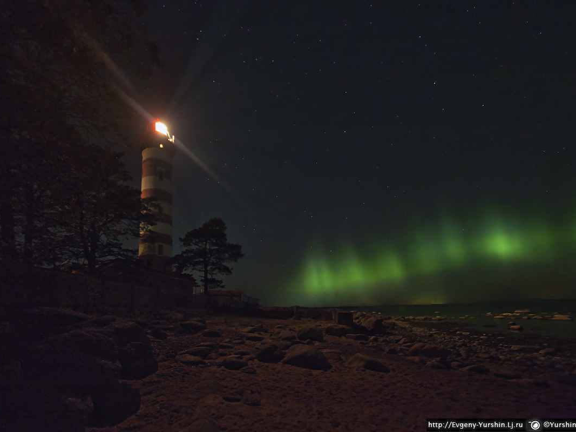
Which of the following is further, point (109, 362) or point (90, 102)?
point (90, 102)

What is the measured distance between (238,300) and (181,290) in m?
11.1

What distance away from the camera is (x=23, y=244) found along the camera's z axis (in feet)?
20.1

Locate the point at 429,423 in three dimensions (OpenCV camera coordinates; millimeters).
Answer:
(2761, 4043, 5844)

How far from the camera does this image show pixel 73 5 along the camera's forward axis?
5.96m

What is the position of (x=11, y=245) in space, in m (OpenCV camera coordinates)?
(-5.41, 0.57, 5.67)

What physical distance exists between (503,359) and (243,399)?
41.7ft

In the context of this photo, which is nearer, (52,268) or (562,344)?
(52,268)

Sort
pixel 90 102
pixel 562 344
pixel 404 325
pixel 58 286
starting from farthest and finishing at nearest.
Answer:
pixel 404 325 > pixel 562 344 > pixel 58 286 > pixel 90 102

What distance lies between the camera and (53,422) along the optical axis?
4.29 m

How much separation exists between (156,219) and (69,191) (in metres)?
34.7

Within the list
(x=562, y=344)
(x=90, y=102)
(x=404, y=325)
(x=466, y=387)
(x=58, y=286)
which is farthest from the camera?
(x=404, y=325)

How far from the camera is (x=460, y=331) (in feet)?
90.4

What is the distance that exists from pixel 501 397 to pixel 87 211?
11383 mm

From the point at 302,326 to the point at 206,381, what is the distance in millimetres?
20273

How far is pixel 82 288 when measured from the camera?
14592 mm

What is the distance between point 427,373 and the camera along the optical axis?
32.1ft

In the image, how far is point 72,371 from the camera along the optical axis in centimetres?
511

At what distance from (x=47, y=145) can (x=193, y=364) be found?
655 centimetres

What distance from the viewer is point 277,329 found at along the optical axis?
2013cm

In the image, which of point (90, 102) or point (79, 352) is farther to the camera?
point (90, 102)

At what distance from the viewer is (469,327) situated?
104 ft

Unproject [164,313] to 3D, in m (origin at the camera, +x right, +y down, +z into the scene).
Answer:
(-7.93, 6.26, 18.85)
